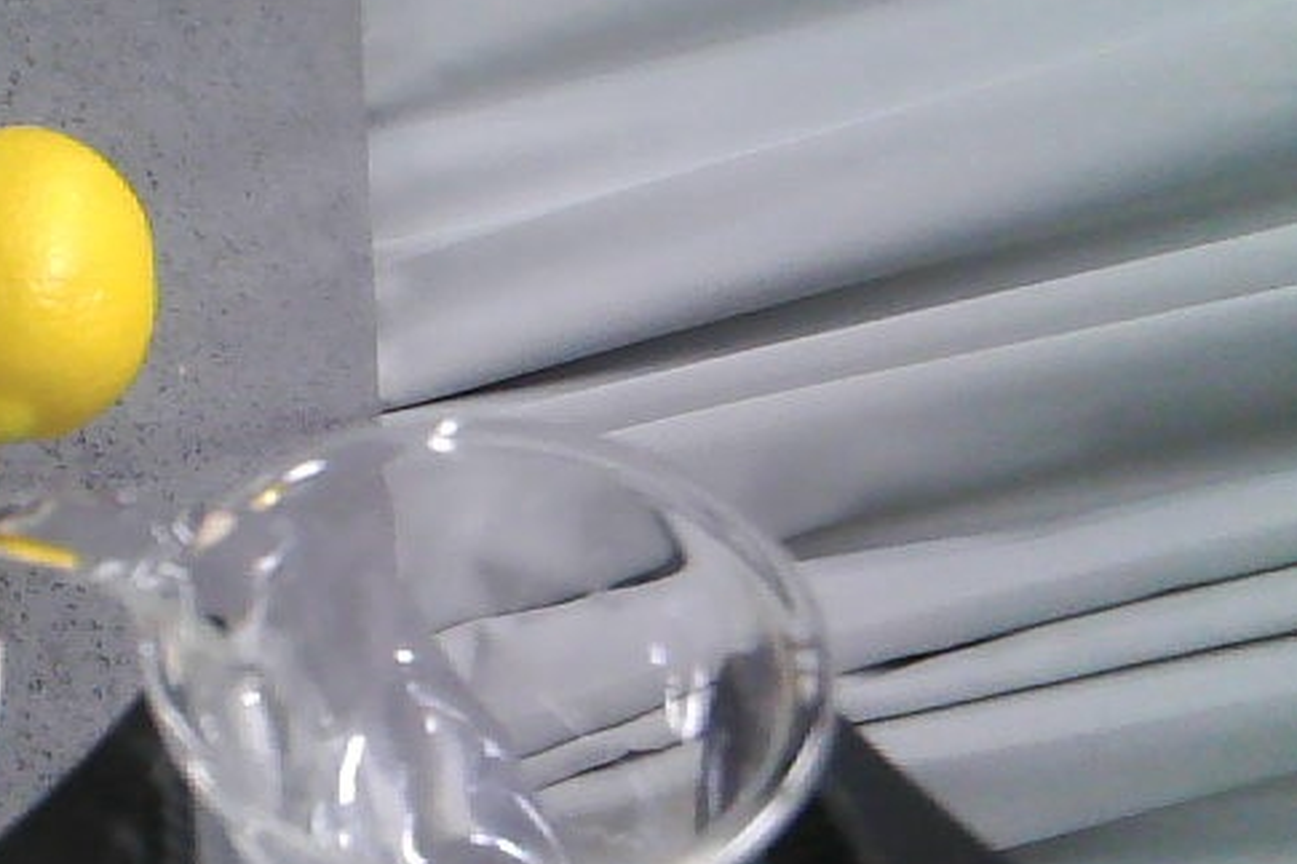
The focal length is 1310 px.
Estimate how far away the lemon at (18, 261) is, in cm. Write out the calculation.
Real span ≈ 8.0 cm
Edge pixels: (18, 127), (18, 440)
Span in pixels = 440 - 127 = 313 px
Distance = focal length * real span / span in pixels = 1310 * 8.0 / 313 = 33.5 cm
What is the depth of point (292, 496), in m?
0.105
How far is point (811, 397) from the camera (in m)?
0.607
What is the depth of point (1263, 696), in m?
0.509
